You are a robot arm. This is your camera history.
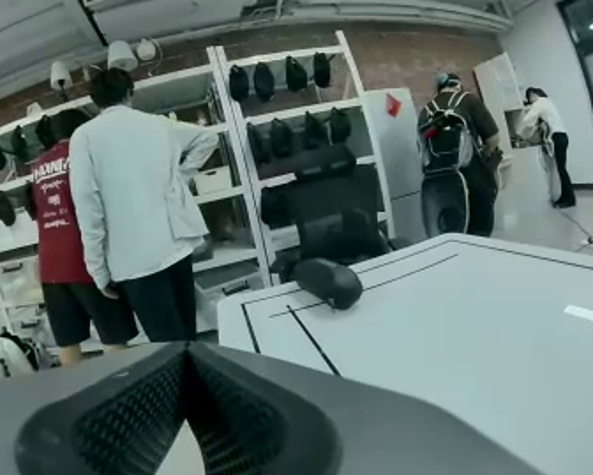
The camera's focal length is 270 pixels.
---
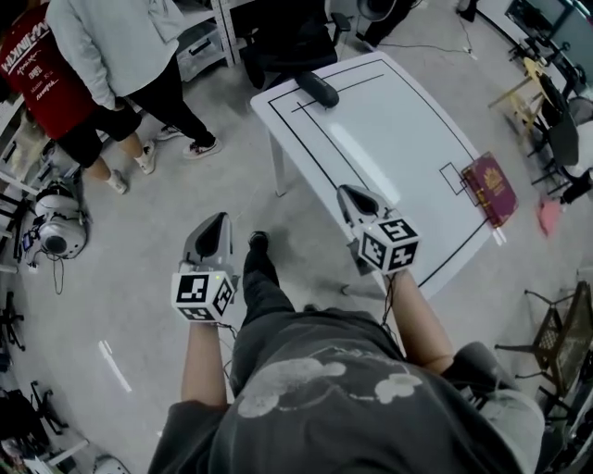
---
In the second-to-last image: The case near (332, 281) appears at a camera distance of 0.43 m.
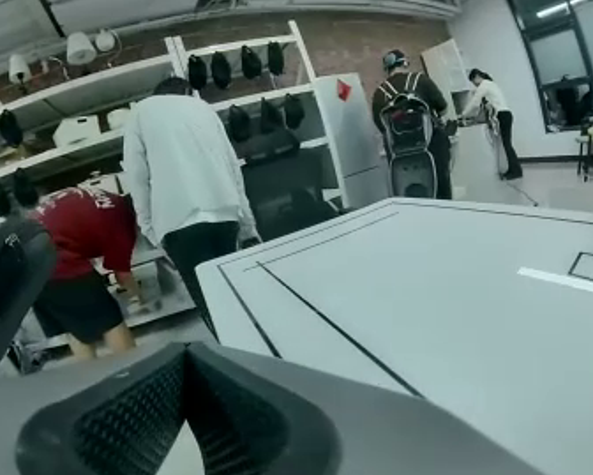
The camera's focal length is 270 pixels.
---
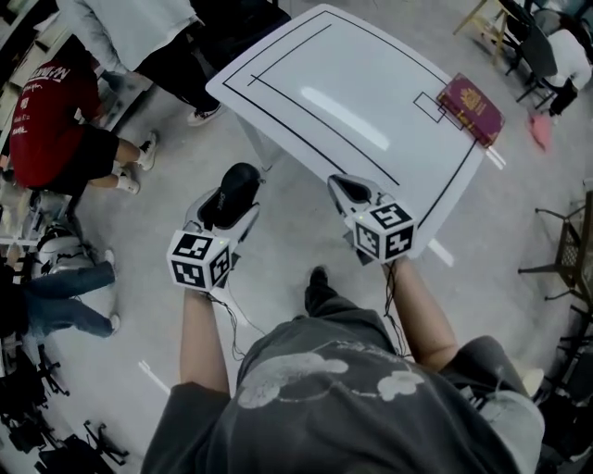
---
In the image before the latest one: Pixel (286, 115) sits 1.86 m from the camera.
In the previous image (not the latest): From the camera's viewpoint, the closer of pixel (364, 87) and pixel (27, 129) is pixel (27, 129).
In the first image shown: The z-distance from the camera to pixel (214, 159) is 2.18 m.
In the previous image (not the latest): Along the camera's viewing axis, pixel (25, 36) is 1.21 m out.
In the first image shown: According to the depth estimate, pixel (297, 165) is 1.55 m from the camera.
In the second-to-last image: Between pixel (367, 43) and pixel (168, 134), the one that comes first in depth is pixel (168, 134).
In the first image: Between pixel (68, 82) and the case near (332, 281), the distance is 2.15 m.
